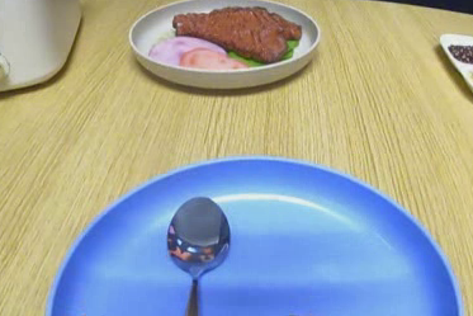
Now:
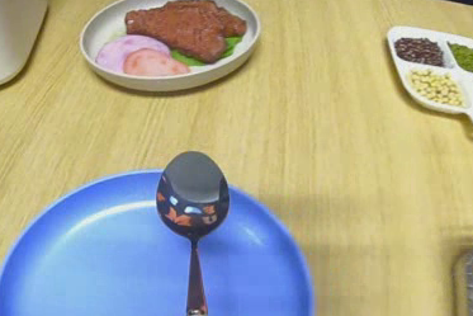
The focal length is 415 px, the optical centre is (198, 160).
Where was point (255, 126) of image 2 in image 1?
[332, 122]
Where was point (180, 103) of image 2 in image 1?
[247, 102]
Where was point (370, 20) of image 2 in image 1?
[416, 30]
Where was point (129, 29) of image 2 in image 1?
[179, 31]
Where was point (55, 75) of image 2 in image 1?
[97, 77]
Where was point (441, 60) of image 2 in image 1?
out of view
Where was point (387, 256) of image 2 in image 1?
out of view
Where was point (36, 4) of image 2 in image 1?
[72, 10]
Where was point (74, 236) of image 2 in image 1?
[147, 238]
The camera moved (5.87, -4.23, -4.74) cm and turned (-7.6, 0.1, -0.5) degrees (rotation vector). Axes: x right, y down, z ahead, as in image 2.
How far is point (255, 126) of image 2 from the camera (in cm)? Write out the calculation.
Same point in image 1: (332, 122)
Lens distortion: too large to triangulate
Depth ≈ 36.5 cm
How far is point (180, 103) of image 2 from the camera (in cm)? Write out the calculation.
Same point in image 1: (247, 102)
Lens distortion: too large to triangulate
Depth ≈ 39.2 cm
